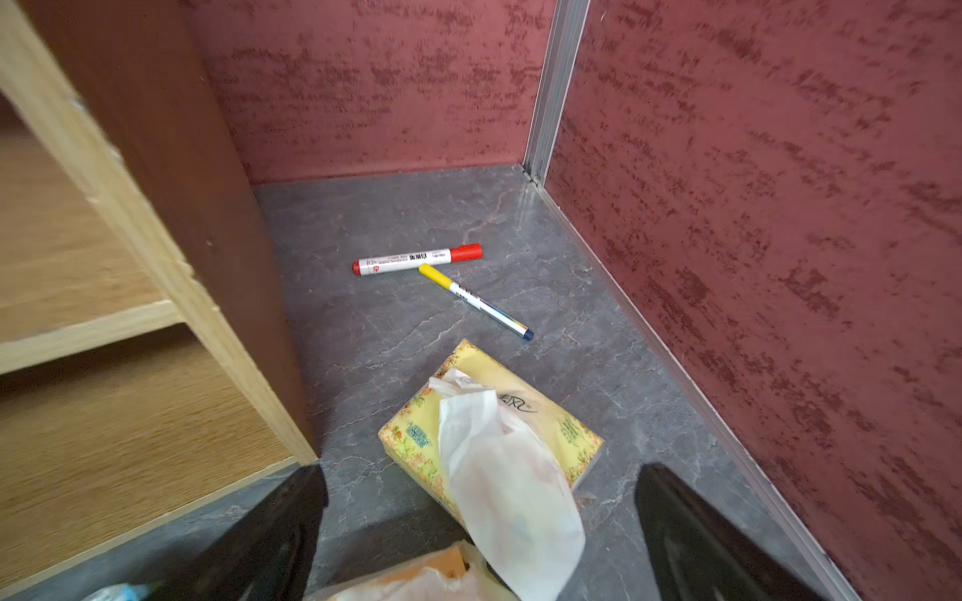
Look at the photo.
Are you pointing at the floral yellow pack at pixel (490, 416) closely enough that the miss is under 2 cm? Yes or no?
no
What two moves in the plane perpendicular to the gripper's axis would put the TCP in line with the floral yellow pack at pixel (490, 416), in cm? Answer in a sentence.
To line the gripper up with the floral yellow pack at pixel (490, 416) in its own frame, it should move 0.7 cm right and 4.6 cm down.
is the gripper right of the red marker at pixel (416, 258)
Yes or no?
yes
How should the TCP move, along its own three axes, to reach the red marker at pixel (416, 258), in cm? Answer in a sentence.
Using the gripper's own axes, the move from the fingertips to the red marker at pixel (416, 258) is 6.8 cm left, 4.5 cm down and 28.8 cm forward.
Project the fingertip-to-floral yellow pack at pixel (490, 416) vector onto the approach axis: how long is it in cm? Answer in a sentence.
The fingertips would draw even with the floral yellow pack at pixel (490, 416) after a forward move of 7.1 cm.
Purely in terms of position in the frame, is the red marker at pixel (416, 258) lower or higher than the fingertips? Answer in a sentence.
In the frame, the red marker at pixel (416, 258) appears higher than the fingertips.
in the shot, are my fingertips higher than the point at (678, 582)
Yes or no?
Yes.
